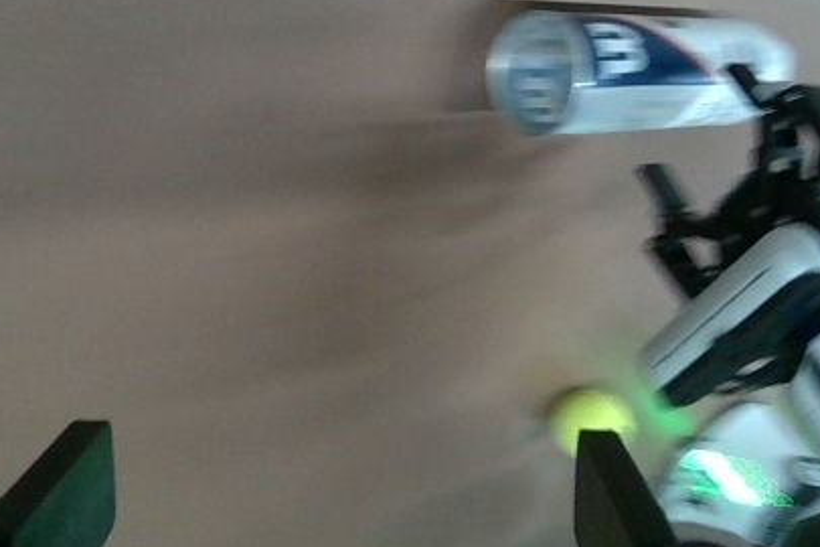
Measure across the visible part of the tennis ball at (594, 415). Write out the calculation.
True span ≈ 7.7 cm
Edge pixels: (552, 428), (627, 406)
Span in pixels = √((627 - 552)² + (428 - 406)²) = 78 px
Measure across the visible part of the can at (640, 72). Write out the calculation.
True span ≈ 6.9 cm
Edge pixels: (640, 13), (640, 128)
Span in pixels = 128 - 13 = 115 px
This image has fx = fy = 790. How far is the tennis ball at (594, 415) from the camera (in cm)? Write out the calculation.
Distance = focal length × true span / span in pixels = 790 × 7.7 / 78 = 78.0 cm
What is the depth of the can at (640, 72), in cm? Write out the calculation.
Distance = focal length × true span / span in pixels = 790 × 6.9 / 115 = 47.4 cm
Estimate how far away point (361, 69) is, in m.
0.451
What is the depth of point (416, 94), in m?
0.480
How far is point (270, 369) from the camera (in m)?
0.545
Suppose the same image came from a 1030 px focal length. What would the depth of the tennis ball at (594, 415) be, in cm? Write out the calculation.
Distance = focal length × true span / span in pixels = 1030 × 7.7 / 78 = 101.7 cm
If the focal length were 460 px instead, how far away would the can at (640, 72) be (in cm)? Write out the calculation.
Distance = focal length × true span / span in pixels = 460 × 6.9 / 115 = 27.6 cm
